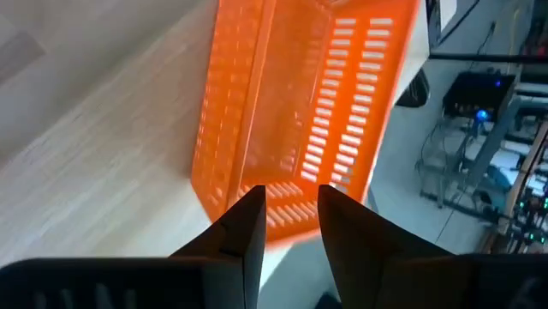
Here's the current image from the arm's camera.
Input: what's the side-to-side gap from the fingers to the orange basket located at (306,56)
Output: That's 0.021m right.
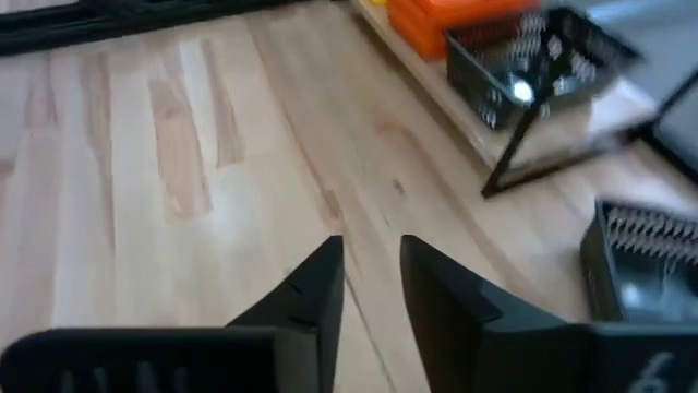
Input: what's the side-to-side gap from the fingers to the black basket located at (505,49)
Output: That's 0.158m right.
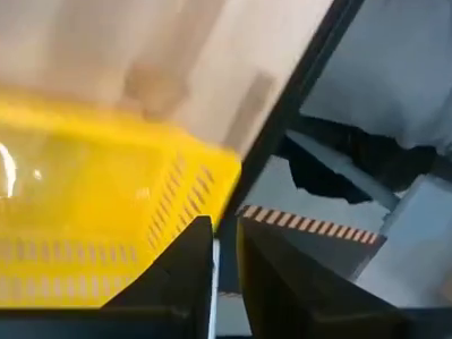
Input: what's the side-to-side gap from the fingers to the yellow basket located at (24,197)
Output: That's 0.119m left.
